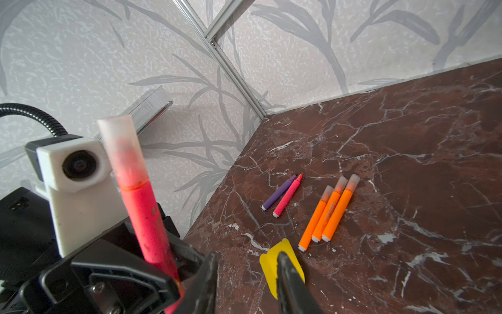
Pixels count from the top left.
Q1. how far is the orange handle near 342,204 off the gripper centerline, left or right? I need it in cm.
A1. Right by 18.4 centimetres

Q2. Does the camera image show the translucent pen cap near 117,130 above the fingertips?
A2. Yes

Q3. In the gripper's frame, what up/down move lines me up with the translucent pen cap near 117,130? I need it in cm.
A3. Up by 5.9 centimetres

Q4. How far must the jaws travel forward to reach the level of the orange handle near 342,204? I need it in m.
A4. 0.191 metres

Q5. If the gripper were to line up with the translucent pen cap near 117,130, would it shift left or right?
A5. Left

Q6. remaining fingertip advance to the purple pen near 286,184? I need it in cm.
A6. 31.1 centimetres

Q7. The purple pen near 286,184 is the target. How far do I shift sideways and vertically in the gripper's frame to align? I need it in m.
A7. Right by 0.112 metres and down by 0.172 metres

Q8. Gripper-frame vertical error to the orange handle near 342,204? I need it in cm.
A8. Down by 13.0 centimetres

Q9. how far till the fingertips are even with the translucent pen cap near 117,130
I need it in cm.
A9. 2.6 centimetres

